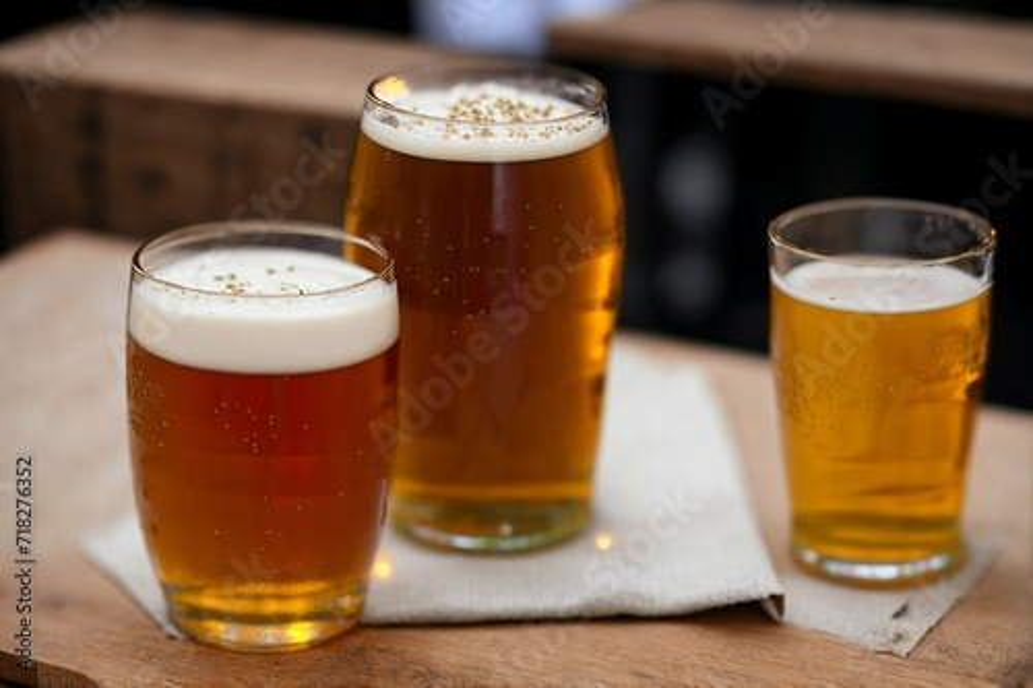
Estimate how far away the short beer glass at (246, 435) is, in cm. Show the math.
Opposite edges: (262, 222), (262, 650)
Physical size ≈ 12.5 cm
Size in pixels = 650 - 222 = 428 px
Focal length ≈ 3630 px
Depth = focal length * physical size / size in pixels = 3630 * 12.5 / 428 = 106.0 cm
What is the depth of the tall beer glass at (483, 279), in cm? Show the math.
Opposite edges: (483, 67), (483, 552)
Physical size ≈ 14.9 cm
Size in pixels = 552 - 67 = 485 px
Depth = focal length * physical size / size in pixels = 3630 * 14.9 / 485 = 111.5 cm
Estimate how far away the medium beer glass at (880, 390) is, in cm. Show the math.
Opposite edges: (880, 197), (880, 586)
Physical size ≈ 11.8 cm
Size in pixels = 586 - 197 = 389 px
Depth = focal length * physical size / size in pixels = 3630 * 11.8 / 389 = 110.1 cm
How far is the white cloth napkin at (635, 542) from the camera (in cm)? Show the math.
Opposite edges: (82, 542), (755, 516)
Physical size ≈ 20.9 cm
Size in pixels = sqrt((755 - 82)^2 + (542 - 516)^2) = 674 px
Depth = focal length * physical size / size in pixels = 3630 * 20.9 / 674 = 112.6 cm
